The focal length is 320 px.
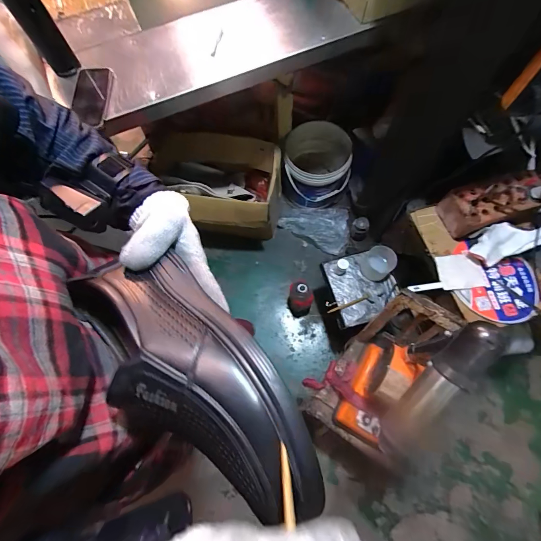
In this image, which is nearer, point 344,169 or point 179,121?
point 344,169

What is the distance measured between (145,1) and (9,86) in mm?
1165

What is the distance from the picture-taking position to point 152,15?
1151 mm

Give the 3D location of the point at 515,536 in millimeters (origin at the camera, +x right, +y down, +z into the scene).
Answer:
(834, 904, 1082)

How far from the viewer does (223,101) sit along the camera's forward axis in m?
1.434

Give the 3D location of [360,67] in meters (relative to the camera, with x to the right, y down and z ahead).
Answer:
(0.338, -0.764, 1.193)

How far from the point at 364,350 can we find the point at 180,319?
2.623 feet

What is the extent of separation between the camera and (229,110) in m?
1.454

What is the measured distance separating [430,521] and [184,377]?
133.8cm

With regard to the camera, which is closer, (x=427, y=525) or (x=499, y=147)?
(x=499, y=147)

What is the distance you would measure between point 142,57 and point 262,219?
0.564 m

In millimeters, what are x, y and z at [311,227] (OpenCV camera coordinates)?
(176, -186, 1371)

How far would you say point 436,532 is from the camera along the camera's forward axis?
1094 mm

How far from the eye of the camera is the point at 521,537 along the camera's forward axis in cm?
107.7

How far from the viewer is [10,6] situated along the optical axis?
0.638 m

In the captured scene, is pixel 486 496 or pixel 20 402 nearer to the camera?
pixel 20 402

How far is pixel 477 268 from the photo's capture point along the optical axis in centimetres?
83.5

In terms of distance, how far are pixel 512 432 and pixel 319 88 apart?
156.4 cm

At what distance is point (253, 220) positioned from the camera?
113.5 centimetres

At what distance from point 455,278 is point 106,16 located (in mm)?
1167

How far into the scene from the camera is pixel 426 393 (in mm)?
481

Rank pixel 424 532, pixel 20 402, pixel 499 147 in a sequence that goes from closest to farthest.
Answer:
pixel 20 402 < pixel 499 147 < pixel 424 532

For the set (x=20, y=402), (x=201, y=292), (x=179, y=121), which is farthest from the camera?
(x=179, y=121)
